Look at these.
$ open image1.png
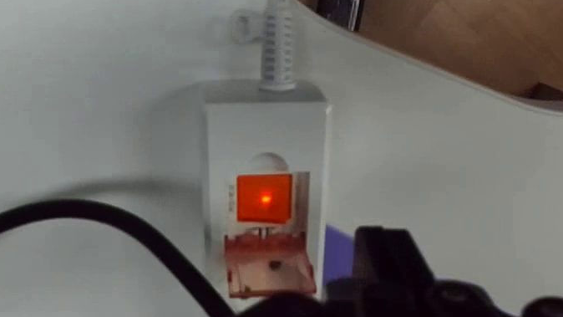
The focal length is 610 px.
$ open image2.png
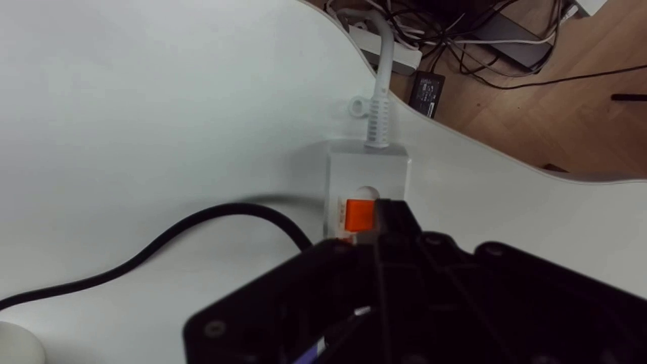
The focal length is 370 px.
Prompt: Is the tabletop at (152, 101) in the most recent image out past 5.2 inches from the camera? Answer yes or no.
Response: Yes

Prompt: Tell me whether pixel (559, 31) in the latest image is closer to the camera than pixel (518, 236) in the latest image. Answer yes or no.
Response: No

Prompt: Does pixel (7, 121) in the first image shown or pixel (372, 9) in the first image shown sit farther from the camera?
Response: pixel (372, 9) in the first image shown

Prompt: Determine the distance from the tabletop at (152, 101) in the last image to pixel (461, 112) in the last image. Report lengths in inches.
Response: 36.4

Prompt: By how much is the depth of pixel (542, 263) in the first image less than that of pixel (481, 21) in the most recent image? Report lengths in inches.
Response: 22.9

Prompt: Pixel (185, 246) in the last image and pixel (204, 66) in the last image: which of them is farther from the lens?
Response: pixel (185, 246) in the last image

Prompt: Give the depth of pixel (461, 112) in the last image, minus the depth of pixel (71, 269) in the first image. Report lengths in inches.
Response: 28.9

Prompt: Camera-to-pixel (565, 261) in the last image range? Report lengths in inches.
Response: 11.1

